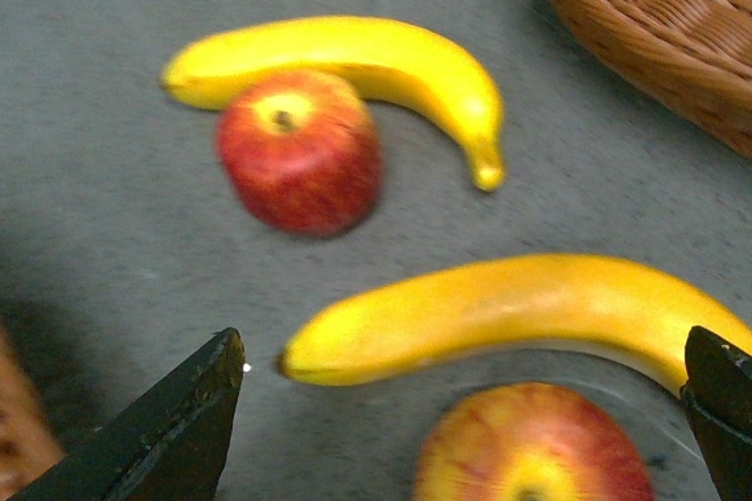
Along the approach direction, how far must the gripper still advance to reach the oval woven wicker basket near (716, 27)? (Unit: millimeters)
238 mm

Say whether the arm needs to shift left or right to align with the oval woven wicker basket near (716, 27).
right

